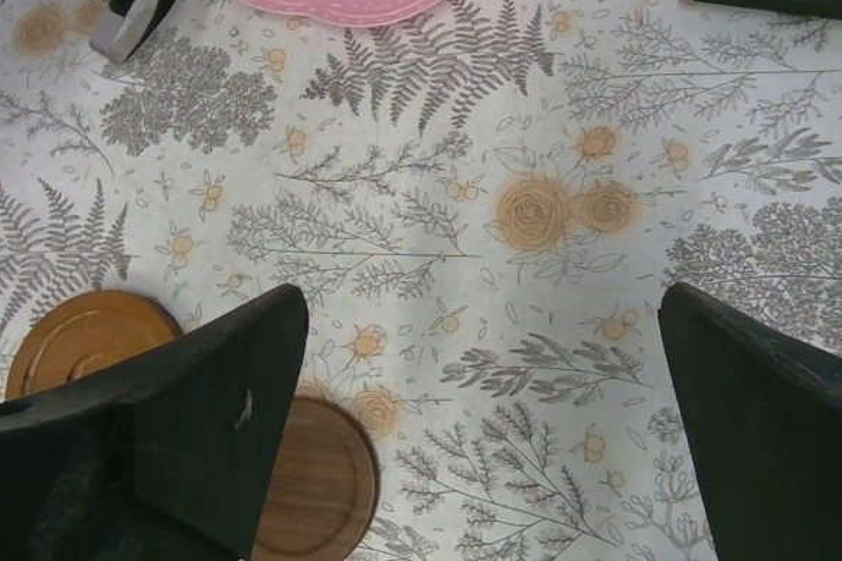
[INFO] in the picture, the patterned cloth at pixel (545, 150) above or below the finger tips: above
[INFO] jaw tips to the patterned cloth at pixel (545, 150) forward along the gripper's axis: 18.2 centimeters
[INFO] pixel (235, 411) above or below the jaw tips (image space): below
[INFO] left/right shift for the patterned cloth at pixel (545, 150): 3.5 centimeters right
